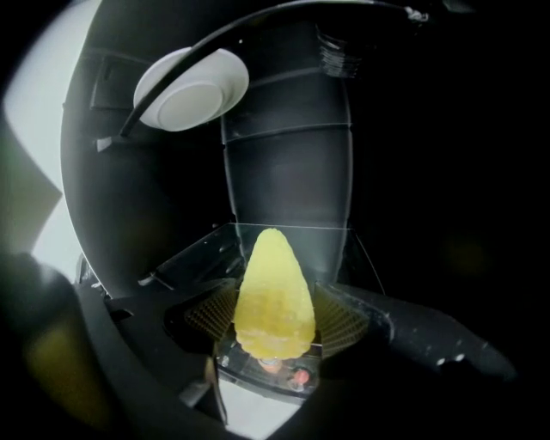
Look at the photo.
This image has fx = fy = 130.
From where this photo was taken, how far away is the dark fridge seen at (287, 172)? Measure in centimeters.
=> 26.5
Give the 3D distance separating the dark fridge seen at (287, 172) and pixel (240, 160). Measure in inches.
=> 4.7
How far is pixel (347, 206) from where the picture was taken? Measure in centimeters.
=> 24.4
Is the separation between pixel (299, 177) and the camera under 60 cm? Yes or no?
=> yes
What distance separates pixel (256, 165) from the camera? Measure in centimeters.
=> 28.0
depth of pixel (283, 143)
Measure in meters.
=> 0.247
